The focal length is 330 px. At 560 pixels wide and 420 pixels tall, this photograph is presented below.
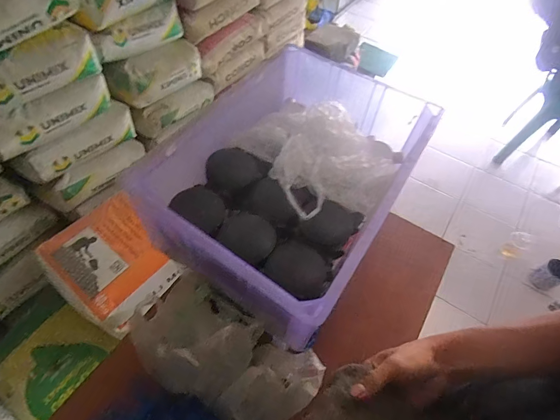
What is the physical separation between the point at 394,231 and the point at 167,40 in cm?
96.9

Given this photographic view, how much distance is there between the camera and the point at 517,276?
1506 millimetres

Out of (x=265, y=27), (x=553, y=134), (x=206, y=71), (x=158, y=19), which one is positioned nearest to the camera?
(x=158, y=19)

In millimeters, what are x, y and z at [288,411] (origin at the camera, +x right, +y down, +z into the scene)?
(14, 330, 533)

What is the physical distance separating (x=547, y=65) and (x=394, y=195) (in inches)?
72.50

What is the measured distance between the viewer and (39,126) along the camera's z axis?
32.78 inches

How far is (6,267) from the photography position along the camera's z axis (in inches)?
42.31

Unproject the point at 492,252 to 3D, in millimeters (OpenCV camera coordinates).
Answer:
(1006, 200, 1546)

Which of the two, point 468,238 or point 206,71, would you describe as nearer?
point 206,71

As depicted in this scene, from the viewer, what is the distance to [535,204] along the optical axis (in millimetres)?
1738

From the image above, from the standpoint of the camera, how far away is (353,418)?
1.185 ft

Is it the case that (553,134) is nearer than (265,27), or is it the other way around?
(265,27)

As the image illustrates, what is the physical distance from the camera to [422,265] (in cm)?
76.9

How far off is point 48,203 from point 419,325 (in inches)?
45.29

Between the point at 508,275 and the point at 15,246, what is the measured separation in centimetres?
196.7

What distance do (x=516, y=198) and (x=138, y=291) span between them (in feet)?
6.21

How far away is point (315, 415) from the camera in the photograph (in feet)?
1.22

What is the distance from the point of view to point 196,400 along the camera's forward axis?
570 millimetres

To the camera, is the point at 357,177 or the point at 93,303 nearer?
the point at 357,177

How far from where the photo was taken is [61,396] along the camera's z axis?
0.97 m

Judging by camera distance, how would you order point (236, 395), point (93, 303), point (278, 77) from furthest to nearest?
1. point (93, 303)
2. point (278, 77)
3. point (236, 395)

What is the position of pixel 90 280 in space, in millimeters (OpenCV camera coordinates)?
(-528, 197, 911)

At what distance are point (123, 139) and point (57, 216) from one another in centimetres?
34.0
